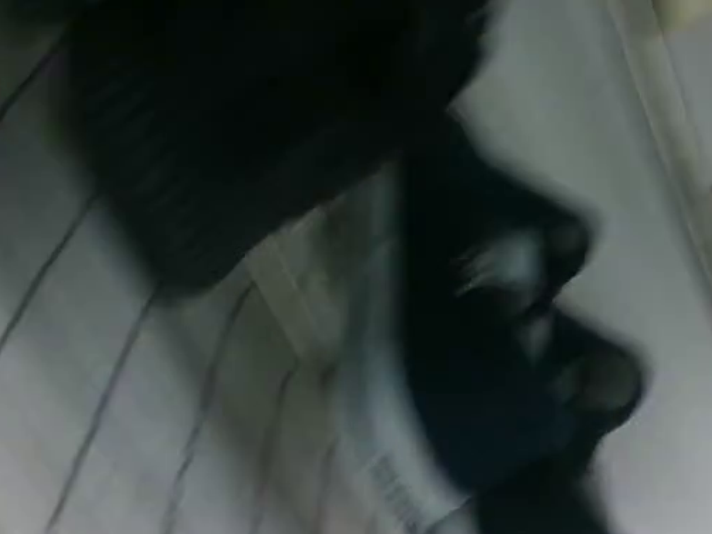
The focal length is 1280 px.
Operator: Depth to point column 96, row 89, please. I need it in cm.
Robot: 38.7
Operator: What's the distance from my viewpoint to point column 481, row 432 (cm)?
Robot: 46.2
Operator: Estimate how far from the lens point column 513, row 483 is. I need it in cm.
Robot: 47.1
Operator: which one is more distant point column 247, row 427 or point column 26, row 451
Robot: point column 247, row 427
Operator: Distance between point column 247, row 427 and point column 513, row 483 please
I need it in cm.
Robot: 19.6
